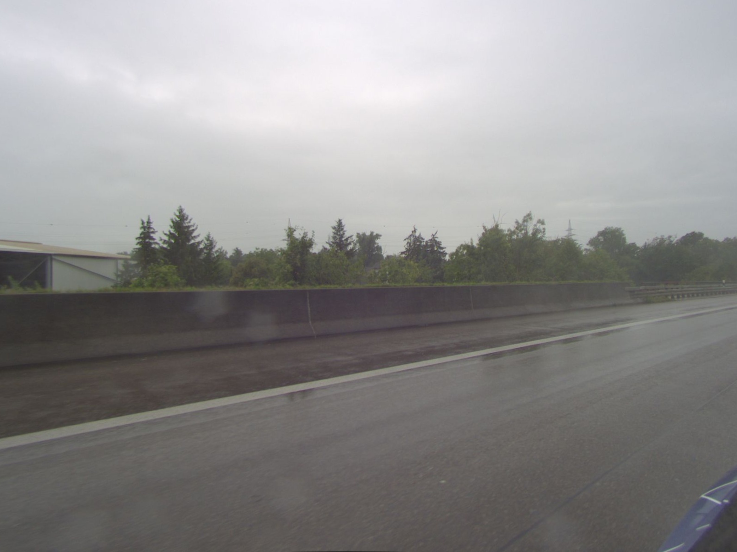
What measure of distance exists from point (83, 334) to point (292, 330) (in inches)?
166

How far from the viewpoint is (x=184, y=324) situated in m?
8.96

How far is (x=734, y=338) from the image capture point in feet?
36.7

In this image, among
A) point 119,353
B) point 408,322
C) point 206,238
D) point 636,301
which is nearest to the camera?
point 119,353

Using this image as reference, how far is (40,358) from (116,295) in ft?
5.08

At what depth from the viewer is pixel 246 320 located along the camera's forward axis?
9.89 m

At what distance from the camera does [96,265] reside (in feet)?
143

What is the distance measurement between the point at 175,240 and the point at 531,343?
40744 mm

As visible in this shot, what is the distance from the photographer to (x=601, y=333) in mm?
11675

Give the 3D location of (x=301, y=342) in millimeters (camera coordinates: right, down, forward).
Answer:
(-1542, 1446, 10396)

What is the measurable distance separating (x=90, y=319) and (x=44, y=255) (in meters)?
38.1

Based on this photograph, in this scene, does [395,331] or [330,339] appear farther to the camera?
[395,331]

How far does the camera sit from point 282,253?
17.5 m

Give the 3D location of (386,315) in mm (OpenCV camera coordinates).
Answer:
(490, 1056, 12640)

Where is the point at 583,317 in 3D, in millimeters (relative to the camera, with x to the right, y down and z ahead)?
(7687, 1414, 16723)

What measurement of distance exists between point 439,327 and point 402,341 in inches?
128

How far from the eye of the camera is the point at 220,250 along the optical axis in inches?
1858

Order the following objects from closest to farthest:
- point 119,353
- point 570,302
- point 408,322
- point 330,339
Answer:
point 119,353 → point 330,339 → point 408,322 → point 570,302

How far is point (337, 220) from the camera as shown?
50371 mm

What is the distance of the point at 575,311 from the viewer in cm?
1899

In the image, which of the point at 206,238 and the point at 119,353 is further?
the point at 206,238

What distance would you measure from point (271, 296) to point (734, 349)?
9.55 m

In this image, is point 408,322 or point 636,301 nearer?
point 408,322
